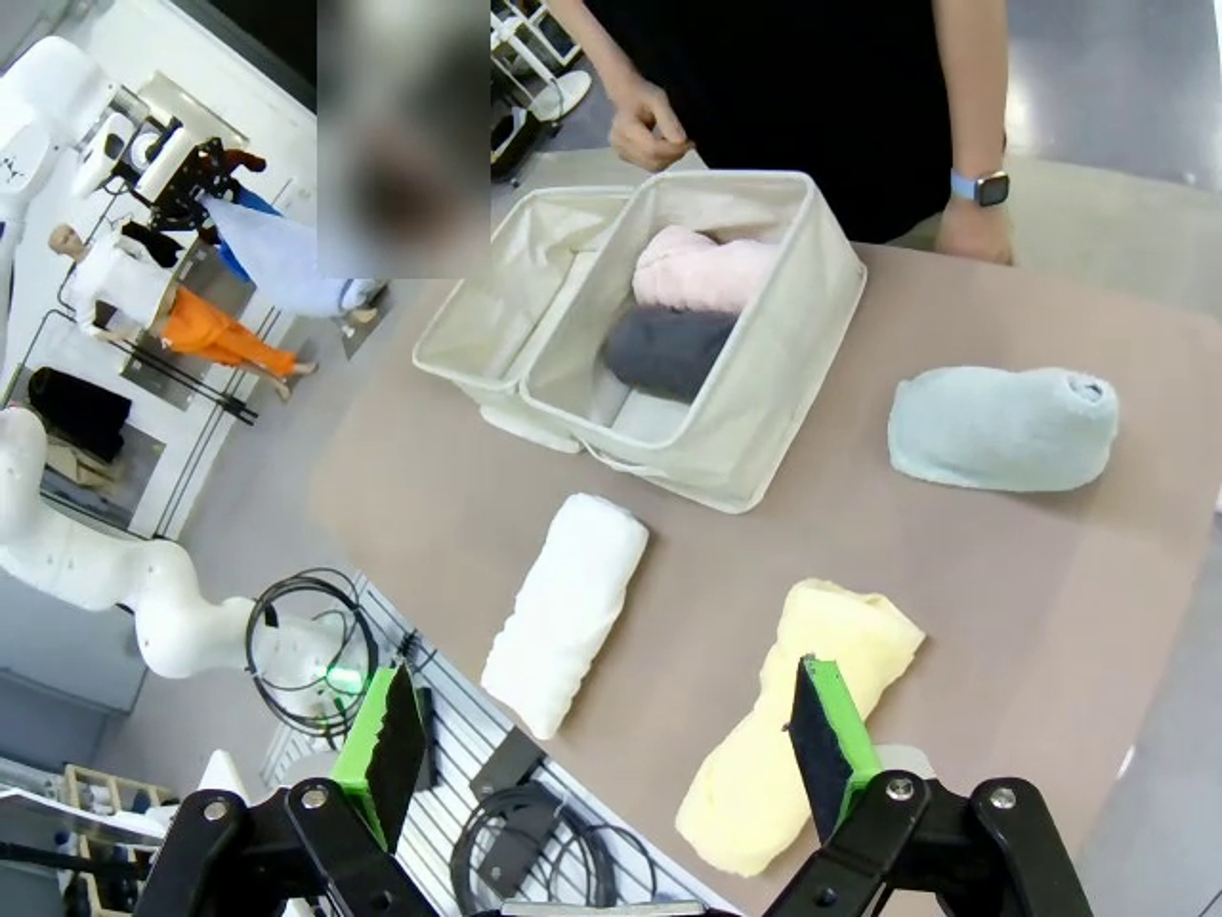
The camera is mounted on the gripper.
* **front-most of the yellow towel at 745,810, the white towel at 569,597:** yellow towel
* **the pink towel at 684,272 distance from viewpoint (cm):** 62
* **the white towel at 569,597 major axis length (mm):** 212
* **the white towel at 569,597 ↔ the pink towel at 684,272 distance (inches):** 12
